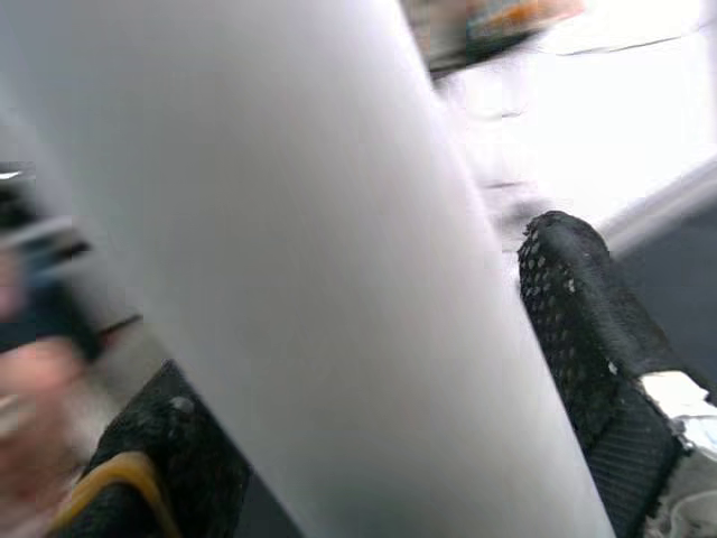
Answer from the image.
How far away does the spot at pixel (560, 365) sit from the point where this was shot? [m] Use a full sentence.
The picture puts the spot at pixel (560, 365) at a depth of 0.066 m.
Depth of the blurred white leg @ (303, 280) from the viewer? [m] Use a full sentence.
The distance from the camera to the blurred white leg @ (303, 280) is 0.045 m.
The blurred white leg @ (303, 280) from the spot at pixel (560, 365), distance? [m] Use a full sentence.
The estimated distance from the spot at pixel (560, 365) to the blurred white leg @ (303, 280) is 0.043 m.
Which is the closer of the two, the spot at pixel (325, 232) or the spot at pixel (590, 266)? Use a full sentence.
Of the spot at pixel (325, 232) and the spot at pixel (590, 266), the camera is closer to the spot at pixel (325, 232).
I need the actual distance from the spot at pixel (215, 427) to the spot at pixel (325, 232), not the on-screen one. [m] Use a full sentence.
The vector from the spot at pixel (215, 427) to the spot at pixel (325, 232) has a length of 0.035 m.
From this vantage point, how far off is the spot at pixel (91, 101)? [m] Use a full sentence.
Along the camera's viewing axis, the spot at pixel (91, 101) is 0.074 m out.
